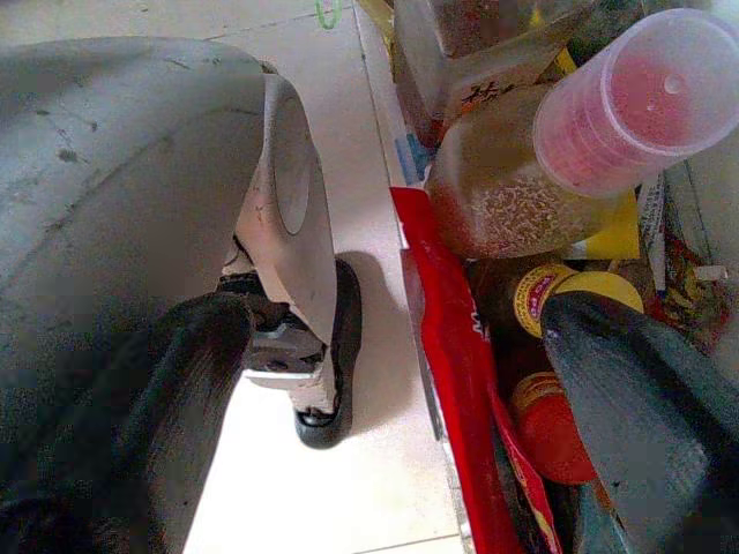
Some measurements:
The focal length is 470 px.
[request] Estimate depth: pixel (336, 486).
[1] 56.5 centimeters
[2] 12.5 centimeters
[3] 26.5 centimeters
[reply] [1] 56.5 centimeters
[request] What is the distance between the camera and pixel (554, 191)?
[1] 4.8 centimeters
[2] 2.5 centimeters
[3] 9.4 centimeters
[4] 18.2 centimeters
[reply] [4] 18.2 centimeters
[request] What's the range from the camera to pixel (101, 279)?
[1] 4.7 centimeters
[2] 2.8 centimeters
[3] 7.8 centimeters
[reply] [3] 7.8 centimeters
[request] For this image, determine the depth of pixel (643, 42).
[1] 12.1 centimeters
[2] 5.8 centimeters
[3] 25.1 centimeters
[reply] [1] 12.1 centimeters
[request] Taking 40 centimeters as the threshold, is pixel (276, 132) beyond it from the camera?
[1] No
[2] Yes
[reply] [1] No
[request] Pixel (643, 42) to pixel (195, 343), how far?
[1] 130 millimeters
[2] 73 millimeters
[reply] [1] 130 millimeters
